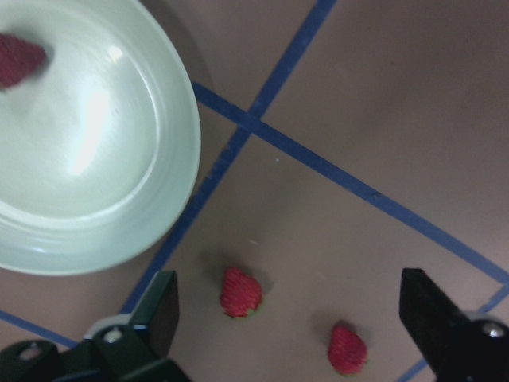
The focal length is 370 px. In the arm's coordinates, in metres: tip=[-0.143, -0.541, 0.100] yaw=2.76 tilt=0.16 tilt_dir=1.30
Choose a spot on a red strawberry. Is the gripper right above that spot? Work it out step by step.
Red strawberry: pixel (242, 294)
Going straight down, the gripper lands at: (277, 193)
Offset right in the picture ~ -0.027 m
Offset up in the picture ~ -0.079 m
Picture right, in the arm's axes = (cos(yaw), sin(yaw)) = (cos(2.76), sin(2.76)) = (-0.928, 0.372)
Picture up, in the arm's axes = (-sin(yaw), cos(yaw)) = (-0.372, -0.928)
Move = offset right * picture right + offset up * picture up = -0.027 * (-0.928, 0.372) + (-0.079) * (-0.372, -0.928) = (0.054, 0.063) m
Goal = tip + move = (-0.143, -0.541) + (0.054, 0.063) = (-0.089, -0.478) m
Length of the move = sqrt(0.054**2 + 0.063**2) = 0.083 m
Lined up (within 0.02 m)? 0.083 >= 0.02, so no
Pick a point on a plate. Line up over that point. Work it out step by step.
Plate: pixel (99, 129)
Going straight down, the gripper lands at: (277, 193)
Offset right in the picture ~ -0.111 m
Offset up in the picture ~ 0.047 m
Picture right, in the arm's axes = (cos(yaw), sin(yaw)) = (cos(2.76), sin(2.76)) = (-0.928, 0.372)
Picture up, in the arm's axes = (-sin(yaw), cos(yaw)) = (-0.372, -0.928)
Move = offset right * picture right + offset up * picture up = -0.111 * (-0.928, 0.372) + 0.047 * (-0.372, -0.928) = (0.086, -0.085) m
Goal = tip + move = (-0.143, -0.541) + (0.086, -0.085) = (-0.057, -0.626) m
Length of the move = sqrt(0.086**2 + (-0.085)**2) = 0.121 m
Lined up already (within 0.02 m)? 0.121 >= 0.02, so no
